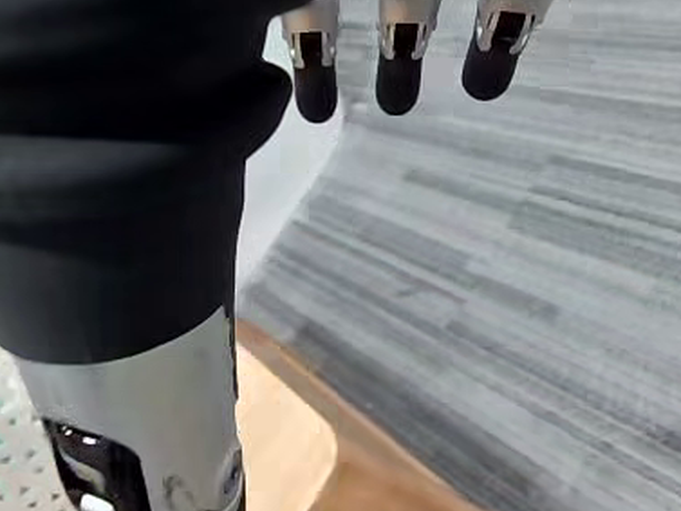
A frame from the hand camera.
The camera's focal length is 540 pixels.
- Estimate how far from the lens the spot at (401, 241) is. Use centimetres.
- It's roughly 87.3 cm from the lens.
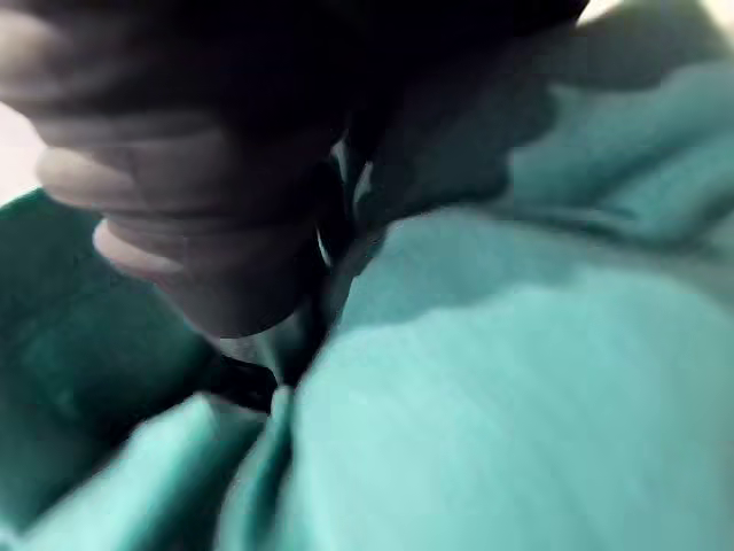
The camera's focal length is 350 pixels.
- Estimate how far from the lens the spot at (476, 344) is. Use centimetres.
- It's roughly 4.7 cm from the lens.
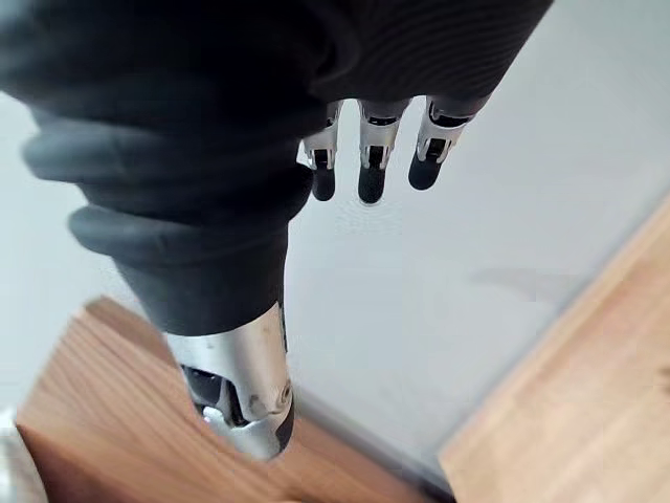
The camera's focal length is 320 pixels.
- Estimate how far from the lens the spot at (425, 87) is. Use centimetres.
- It's roughly 7.8 cm from the lens.
